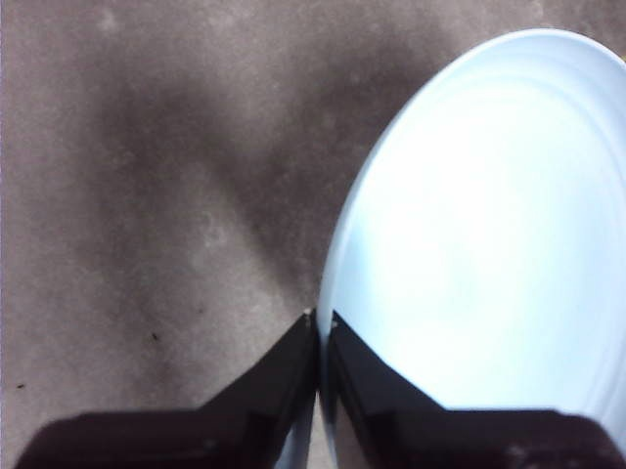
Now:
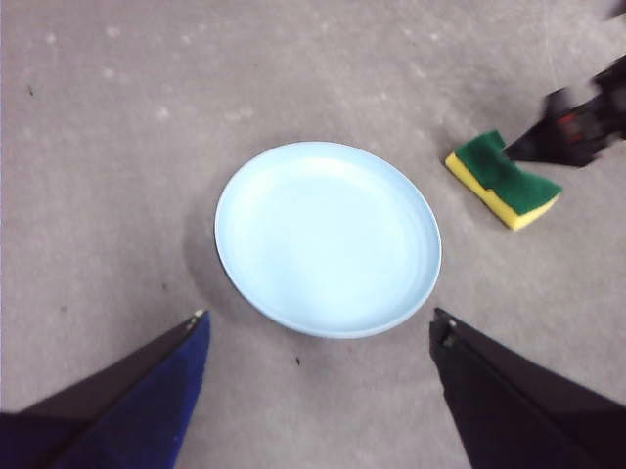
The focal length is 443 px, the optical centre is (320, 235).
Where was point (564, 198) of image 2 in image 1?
out of view
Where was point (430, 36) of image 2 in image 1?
out of view
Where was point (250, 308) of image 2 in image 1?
hidden
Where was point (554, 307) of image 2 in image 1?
out of view
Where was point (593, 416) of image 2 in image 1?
on the gripper
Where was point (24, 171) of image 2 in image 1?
out of view
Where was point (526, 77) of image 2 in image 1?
out of view
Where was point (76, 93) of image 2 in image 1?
out of view
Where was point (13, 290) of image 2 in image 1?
out of view
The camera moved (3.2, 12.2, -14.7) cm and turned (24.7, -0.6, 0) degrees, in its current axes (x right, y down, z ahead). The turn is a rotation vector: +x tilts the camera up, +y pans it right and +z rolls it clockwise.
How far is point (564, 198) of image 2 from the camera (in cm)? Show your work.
Match in image 1: out of view, so can't triangulate
Estimated depth ≈ 49.9 cm
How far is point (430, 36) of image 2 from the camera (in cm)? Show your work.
Match in image 1: out of view, so can't triangulate
Estimated depth ≈ 63.1 cm
